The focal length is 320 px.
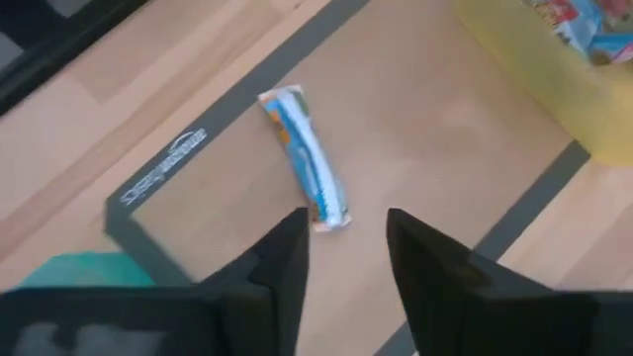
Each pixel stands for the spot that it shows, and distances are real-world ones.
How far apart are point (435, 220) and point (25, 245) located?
367 millimetres

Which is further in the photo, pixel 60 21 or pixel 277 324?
pixel 60 21

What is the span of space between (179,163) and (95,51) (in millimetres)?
129

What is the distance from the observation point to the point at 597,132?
300 millimetres

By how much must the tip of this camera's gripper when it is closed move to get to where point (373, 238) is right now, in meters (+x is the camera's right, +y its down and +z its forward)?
(0.044, 0.040, 0.191)

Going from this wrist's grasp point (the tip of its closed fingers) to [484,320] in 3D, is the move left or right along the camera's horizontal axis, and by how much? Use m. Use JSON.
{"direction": "right", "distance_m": 0.019}

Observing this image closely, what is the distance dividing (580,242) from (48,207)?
50.4 centimetres

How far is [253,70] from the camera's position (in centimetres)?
30.0

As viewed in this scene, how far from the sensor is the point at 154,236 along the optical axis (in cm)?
28.2

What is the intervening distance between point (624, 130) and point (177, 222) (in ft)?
1.33

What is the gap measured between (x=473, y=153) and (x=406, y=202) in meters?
0.09

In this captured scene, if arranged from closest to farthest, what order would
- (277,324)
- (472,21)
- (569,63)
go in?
(277,324) → (569,63) → (472,21)

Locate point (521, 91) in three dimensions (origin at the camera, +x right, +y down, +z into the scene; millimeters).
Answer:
(211, -87, 324)

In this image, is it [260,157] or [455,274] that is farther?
[260,157]

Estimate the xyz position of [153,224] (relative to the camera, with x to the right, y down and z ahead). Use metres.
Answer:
(-0.144, 0.043, 0.283)

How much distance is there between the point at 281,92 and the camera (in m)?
0.29

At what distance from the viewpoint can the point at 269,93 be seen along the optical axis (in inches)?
11.30

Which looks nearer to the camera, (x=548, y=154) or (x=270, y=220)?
(x=270, y=220)

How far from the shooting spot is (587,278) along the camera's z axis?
0.32 m

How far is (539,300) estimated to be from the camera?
4.4cm

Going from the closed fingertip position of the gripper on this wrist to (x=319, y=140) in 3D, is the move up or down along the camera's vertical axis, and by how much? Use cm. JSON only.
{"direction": "up", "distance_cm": 5.2}

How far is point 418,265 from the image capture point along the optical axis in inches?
3.13

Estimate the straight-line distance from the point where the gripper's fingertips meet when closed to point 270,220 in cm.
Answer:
19.2

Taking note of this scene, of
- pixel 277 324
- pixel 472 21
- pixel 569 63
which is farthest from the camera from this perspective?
pixel 472 21

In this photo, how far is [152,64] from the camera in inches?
11.53

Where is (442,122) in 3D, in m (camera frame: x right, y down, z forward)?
(0.126, -0.054, 0.314)

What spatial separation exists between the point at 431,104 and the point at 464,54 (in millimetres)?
63
